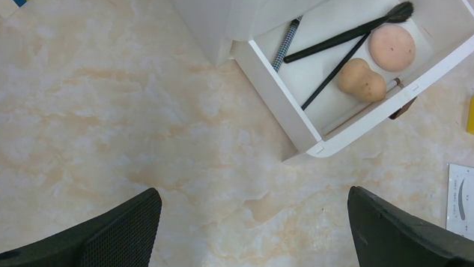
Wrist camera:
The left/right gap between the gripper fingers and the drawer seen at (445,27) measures 0.23 meters to the right.
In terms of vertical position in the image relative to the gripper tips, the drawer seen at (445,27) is further up.
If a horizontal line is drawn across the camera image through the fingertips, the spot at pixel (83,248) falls below it.
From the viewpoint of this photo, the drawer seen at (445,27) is 0.38 meters away.
